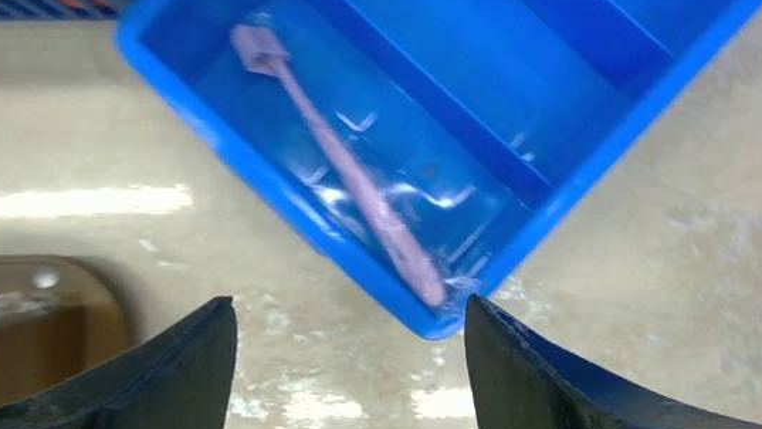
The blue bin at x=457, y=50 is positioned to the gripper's right.
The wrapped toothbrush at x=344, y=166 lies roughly 5.2 inches from the fingertips.
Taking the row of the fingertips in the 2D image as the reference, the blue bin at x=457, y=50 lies above it.
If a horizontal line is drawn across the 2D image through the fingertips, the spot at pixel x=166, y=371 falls below it.
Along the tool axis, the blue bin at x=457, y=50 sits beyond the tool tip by 7.9 inches.
